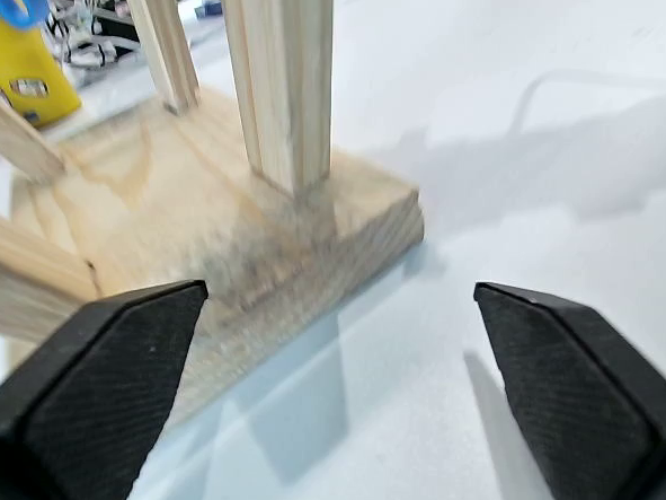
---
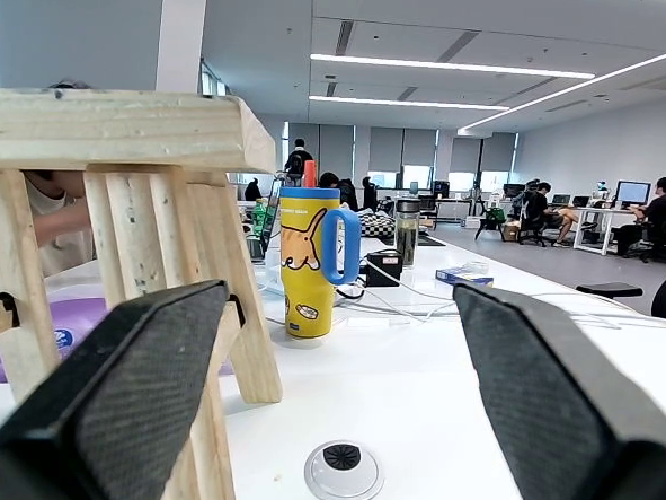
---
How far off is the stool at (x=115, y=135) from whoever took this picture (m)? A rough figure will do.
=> 0.13
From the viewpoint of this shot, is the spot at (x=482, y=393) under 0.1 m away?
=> yep
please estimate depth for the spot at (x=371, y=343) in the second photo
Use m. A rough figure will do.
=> 0.47
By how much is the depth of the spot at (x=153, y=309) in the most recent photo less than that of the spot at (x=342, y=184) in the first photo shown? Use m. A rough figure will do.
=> 0.08
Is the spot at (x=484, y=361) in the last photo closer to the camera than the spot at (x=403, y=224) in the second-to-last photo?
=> yep
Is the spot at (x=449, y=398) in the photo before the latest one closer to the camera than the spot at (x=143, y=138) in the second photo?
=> yep
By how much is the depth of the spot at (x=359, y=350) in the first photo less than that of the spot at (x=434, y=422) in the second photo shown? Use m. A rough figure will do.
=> 0.19
